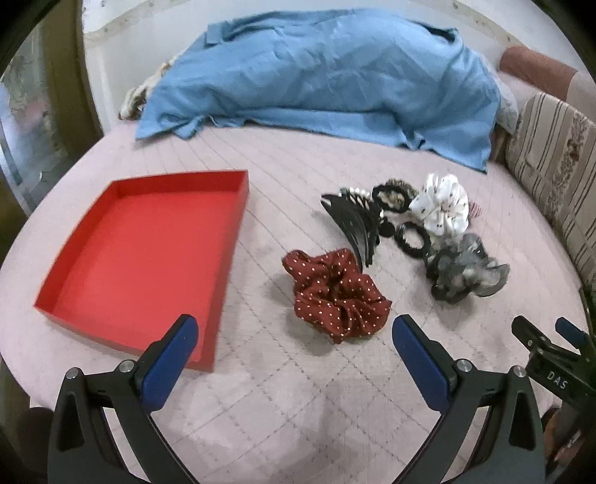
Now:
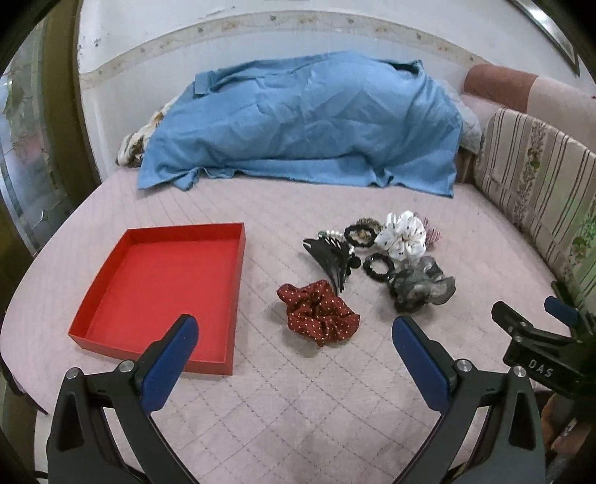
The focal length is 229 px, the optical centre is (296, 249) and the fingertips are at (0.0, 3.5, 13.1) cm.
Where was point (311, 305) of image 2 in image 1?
[328, 283]
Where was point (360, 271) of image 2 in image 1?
[391, 241]
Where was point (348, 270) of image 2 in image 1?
[377, 238]
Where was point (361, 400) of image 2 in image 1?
[381, 419]
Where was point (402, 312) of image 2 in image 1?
[440, 301]
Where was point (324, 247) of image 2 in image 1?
[348, 205]
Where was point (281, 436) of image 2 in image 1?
[273, 461]
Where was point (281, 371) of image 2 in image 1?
[279, 373]
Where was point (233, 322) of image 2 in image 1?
[221, 298]
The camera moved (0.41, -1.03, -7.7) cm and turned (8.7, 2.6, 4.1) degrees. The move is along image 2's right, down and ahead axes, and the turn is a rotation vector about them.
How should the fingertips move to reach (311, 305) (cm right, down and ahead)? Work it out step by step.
Match in image 1: (328, 283)
Lens distortion: too large to triangulate
Depth by eye ≈ 26.5 cm
Right of the camera ≈ 1.8 cm
Down from the camera ≈ 6.7 cm
From the fingertips = (right, down, depth) - fingertips = (1.8, 6.7, 26.5) - (0.0, 3.5, 13.1) = (1.8, 3.2, 13.4) cm
Would the fingertips close on that exact spot? no
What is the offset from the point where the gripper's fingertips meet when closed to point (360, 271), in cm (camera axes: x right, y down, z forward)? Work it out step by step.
Match in image 1: (391, 241)
Lens distortion: too large to triangulate
Depth by eye ≈ 33.8 cm
Right of the camera ≈ 9.8 cm
Down from the camera ≈ 3.3 cm
From the fingertips = (right, down, depth) - fingertips = (9.8, 3.3, 33.8) - (0.0, 3.5, 13.1) = (9.8, -0.2, 20.7) cm
Would the fingertips close on that exact spot? no
